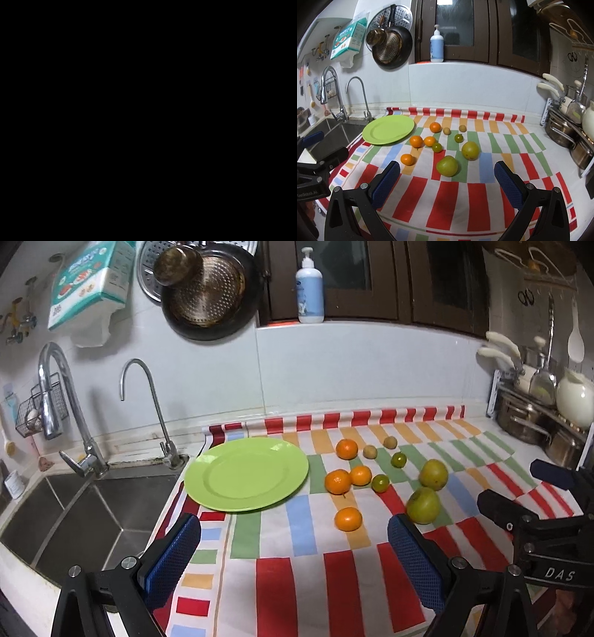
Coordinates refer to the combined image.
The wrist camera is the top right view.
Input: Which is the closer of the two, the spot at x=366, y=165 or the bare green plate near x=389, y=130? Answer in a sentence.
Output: The nearer one is the spot at x=366, y=165.
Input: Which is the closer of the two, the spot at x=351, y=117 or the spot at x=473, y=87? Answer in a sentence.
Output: The nearer one is the spot at x=473, y=87.
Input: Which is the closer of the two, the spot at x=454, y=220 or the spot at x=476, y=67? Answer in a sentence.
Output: The nearer one is the spot at x=454, y=220.
